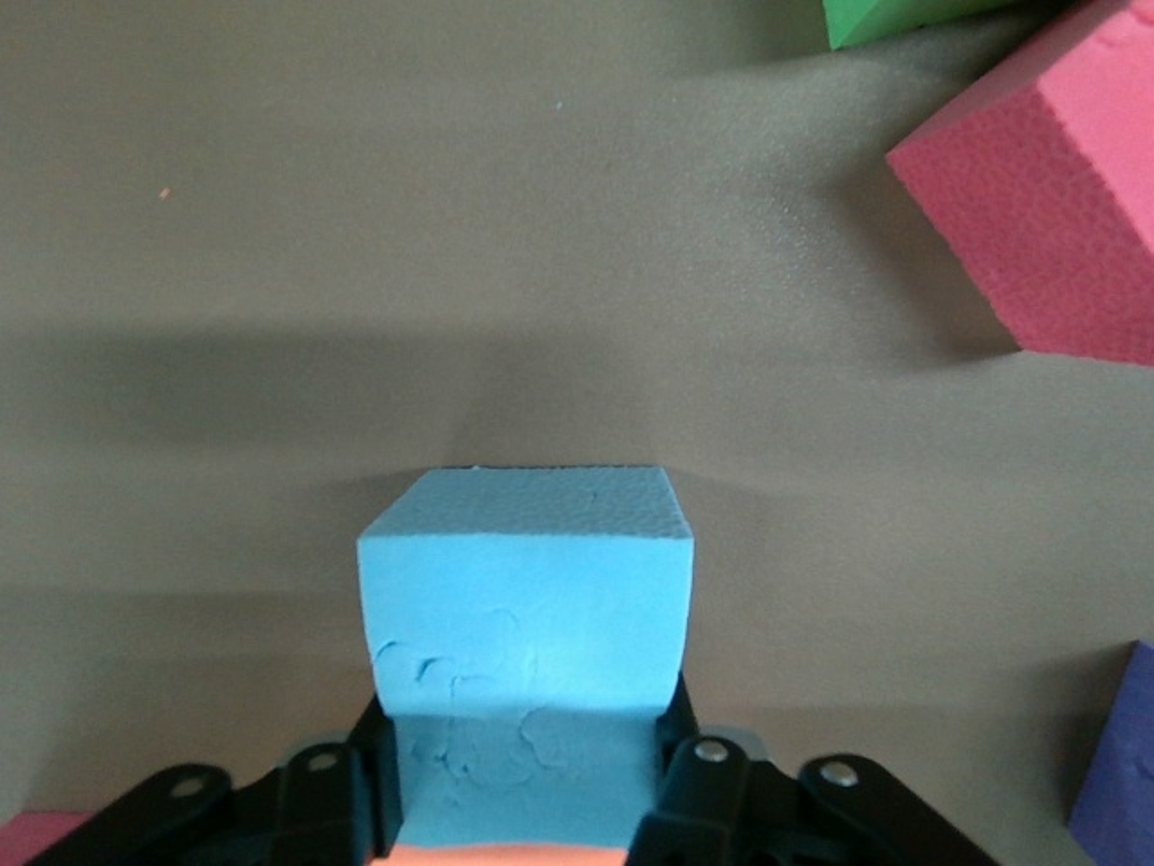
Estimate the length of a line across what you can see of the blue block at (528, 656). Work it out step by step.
Actual size ≈ 5.5 cm
Edges: (372, 656), (680, 656)
Size in pixels = 680 − 372 = 308 px
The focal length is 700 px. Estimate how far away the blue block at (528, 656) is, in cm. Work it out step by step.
Distance = focal length × actual size / size in pixels = 700 × 5.5 / 308 = 12.5 cm
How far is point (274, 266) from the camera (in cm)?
17.5
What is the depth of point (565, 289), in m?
0.173
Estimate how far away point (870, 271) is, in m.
0.169
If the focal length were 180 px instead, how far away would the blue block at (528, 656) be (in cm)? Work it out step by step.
Distance = focal length × actual size / size in pixels = 180 × 5.5 / 308 = 3.2 cm
